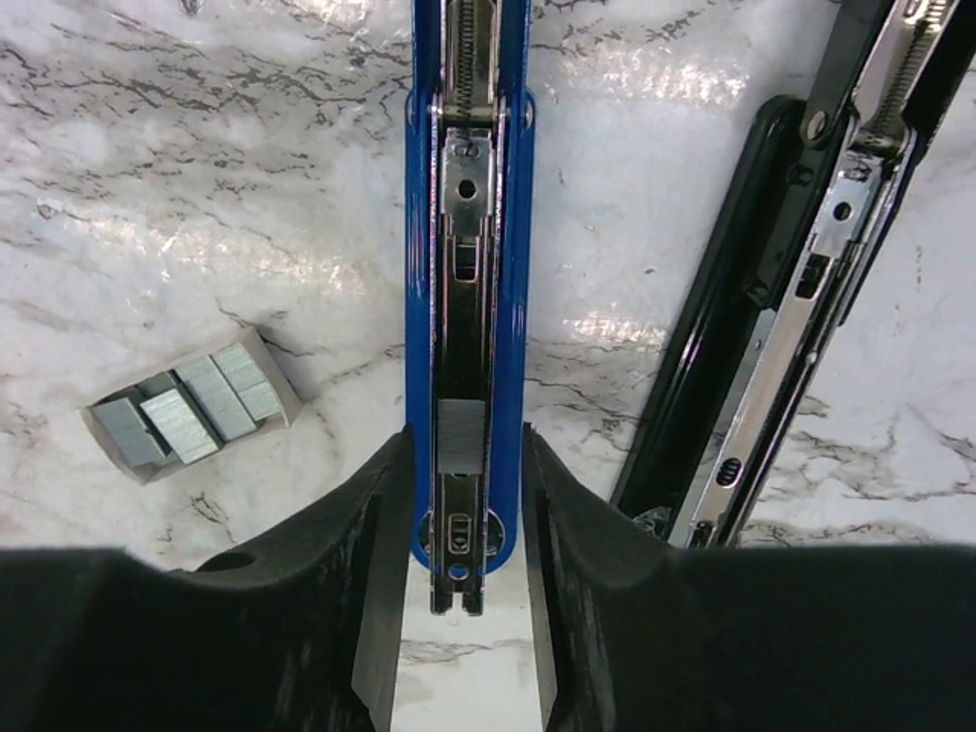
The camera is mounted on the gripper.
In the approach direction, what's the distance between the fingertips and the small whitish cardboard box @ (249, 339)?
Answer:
3.4 cm
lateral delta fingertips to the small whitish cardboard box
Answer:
6.2 cm to the left
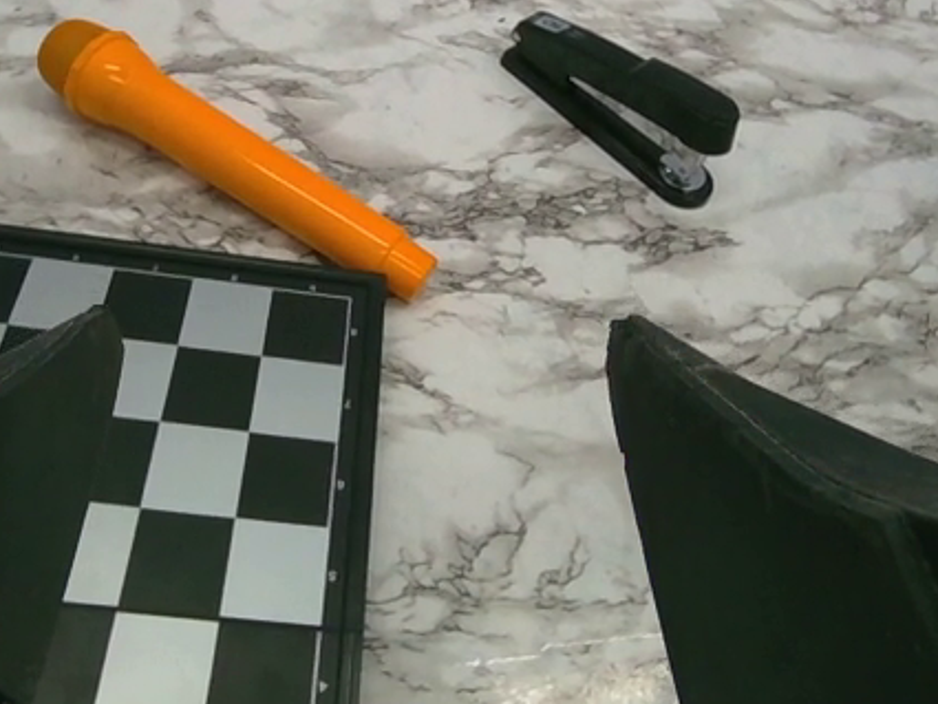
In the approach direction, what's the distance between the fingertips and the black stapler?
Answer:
27.4 cm
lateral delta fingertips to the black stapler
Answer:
14.9 cm to the right
